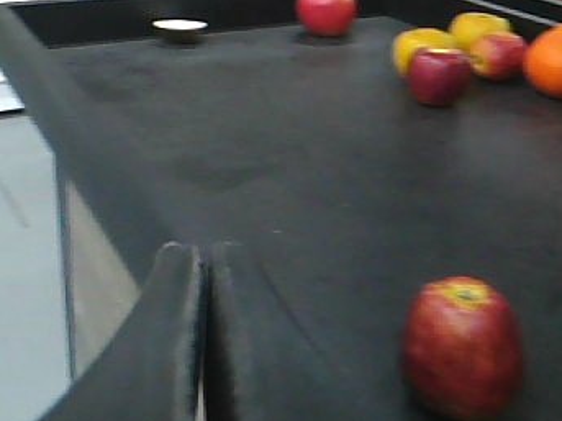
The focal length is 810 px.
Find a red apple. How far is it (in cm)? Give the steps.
Position in the image: (461, 339)
Edge pixels: (453, 418), (473, 279)
Span in pixels = √((473 - 453)² + (418 - 279)²) = 140 px
Real span ≈ 8.3 cm
Distance from the camera = focal length · real span / span in pixels = 810 · 8.3 / 140 = 48.0 cm
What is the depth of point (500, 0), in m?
1.369
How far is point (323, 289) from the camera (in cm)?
63.8
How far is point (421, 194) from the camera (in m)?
0.797
